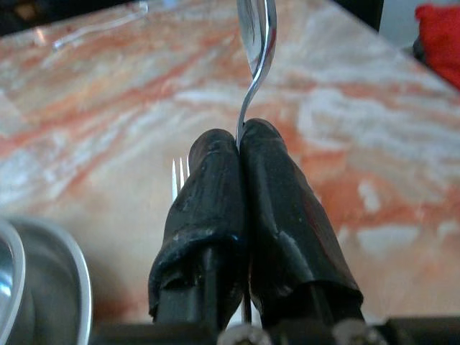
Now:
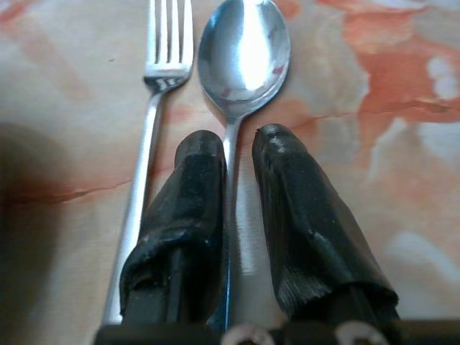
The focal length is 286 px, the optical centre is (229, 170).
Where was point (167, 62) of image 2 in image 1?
hidden
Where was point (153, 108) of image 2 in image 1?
hidden
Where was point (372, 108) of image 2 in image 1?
hidden
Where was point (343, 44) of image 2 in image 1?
hidden
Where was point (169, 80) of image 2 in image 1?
hidden
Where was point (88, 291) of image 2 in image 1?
out of view
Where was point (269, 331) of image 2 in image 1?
on the gripper
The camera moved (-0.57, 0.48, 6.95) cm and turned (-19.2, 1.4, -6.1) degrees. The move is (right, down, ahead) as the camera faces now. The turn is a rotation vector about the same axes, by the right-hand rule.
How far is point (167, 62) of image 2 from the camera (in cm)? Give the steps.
Same point in image 1: hidden, so can't triangulate
Depth ≈ 13.9 cm
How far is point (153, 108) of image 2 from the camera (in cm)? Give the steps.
Same point in image 1: hidden, so can't triangulate
Depth ≈ 12.9 cm
